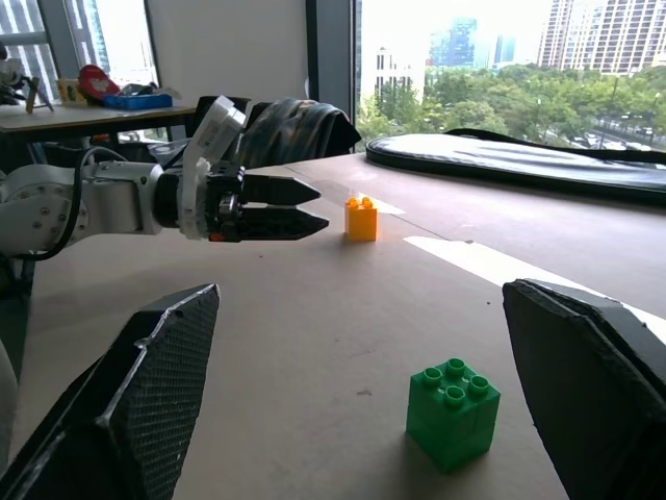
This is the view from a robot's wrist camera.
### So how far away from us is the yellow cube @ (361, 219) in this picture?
44.2 centimeters

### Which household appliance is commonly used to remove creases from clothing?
A clothes iron

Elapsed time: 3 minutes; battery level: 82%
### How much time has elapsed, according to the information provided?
3 minutes

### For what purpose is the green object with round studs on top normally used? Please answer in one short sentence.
It is normally used as a toy for building structures.

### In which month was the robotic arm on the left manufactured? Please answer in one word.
Unknown

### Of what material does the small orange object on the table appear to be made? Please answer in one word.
Plastic

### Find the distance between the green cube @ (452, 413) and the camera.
18.4 centimeters

